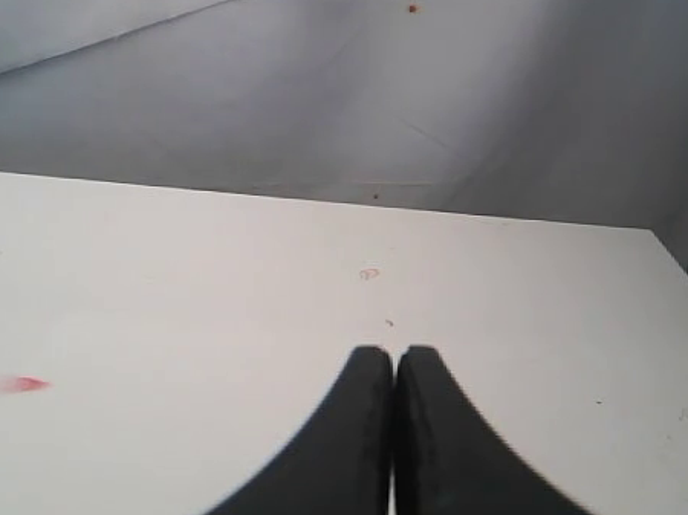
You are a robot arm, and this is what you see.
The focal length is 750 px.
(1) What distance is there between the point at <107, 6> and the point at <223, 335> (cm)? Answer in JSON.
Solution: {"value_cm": 55.0}
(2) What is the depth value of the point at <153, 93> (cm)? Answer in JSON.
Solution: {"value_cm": 93.8}
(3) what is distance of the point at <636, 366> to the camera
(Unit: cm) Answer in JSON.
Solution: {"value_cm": 51.1}
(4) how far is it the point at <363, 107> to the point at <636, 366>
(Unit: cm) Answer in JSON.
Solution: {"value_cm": 54.3}
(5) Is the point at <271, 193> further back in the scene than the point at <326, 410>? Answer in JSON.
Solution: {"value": true}
